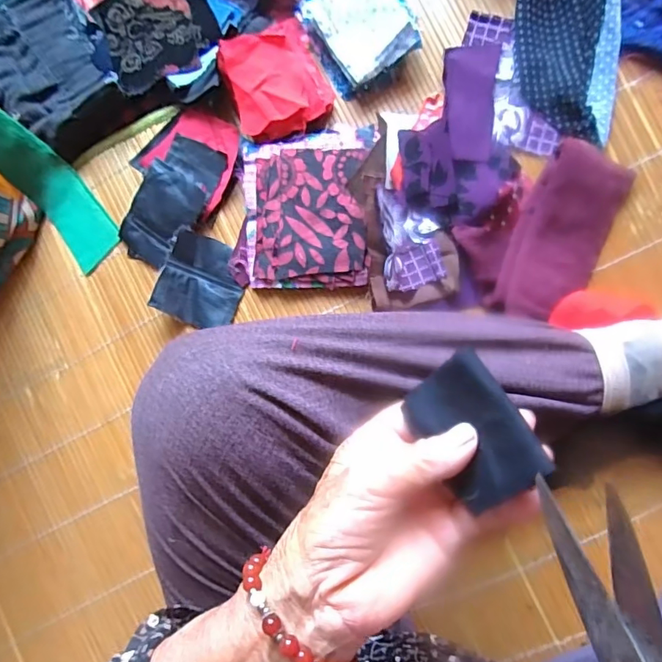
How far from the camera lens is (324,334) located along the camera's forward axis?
0.299 m

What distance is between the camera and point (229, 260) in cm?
42.8

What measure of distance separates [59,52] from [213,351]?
0.388 metres

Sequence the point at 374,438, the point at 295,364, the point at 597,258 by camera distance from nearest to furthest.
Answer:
1. the point at 374,438
2. the point at 295,364
3. the point at 597,258

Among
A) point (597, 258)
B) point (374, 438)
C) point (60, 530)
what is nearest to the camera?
point (374, 438)

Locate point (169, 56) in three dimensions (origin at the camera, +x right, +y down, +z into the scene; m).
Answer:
(-0.137, -0.232, 0.445)

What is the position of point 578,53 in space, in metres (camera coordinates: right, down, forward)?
(0.201, -0.223, 0.399)

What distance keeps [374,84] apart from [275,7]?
4.79 inches

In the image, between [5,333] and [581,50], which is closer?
[581,50]

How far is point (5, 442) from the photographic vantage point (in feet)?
1.486

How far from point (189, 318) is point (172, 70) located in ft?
0.681

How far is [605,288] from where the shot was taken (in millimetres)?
391

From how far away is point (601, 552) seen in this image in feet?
1.196

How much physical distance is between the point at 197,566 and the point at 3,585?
27.3cm

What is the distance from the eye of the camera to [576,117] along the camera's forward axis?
398 millimetres

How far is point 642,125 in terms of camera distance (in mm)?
398

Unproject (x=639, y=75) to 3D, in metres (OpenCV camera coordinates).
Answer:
(0.253, -0.208, 0.399)

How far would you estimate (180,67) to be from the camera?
44.0 cm

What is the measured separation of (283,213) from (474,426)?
0.863 feet

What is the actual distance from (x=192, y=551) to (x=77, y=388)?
9.61 inches

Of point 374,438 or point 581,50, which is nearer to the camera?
point 374,438

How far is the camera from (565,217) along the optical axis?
39.0 centimetres

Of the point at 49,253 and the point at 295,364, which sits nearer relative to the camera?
the point at 295,364
